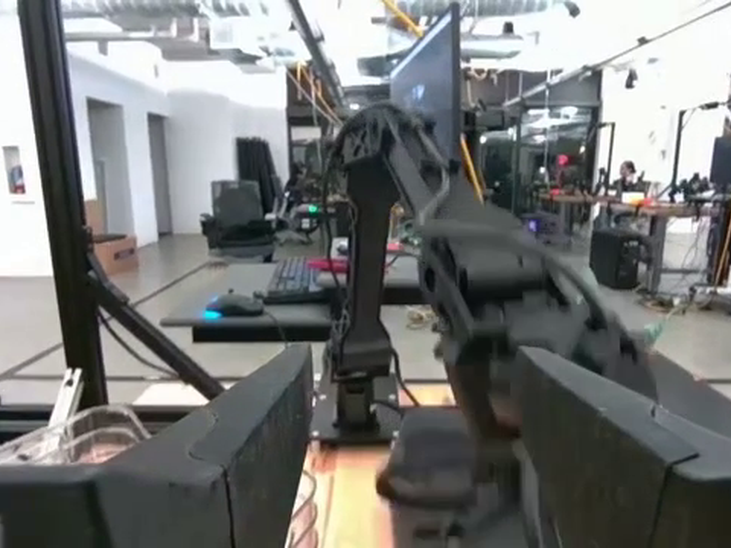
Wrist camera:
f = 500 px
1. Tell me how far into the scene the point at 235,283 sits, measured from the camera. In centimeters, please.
approx. 122.0 cm
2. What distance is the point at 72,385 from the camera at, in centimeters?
approx. 63.8 cm
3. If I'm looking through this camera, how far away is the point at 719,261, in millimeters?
approx. 3764 mm
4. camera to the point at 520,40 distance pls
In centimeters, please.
approx. 484.9 cm
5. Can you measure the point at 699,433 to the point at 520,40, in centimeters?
approx. 553.3 cm
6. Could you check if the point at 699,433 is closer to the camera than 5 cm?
no
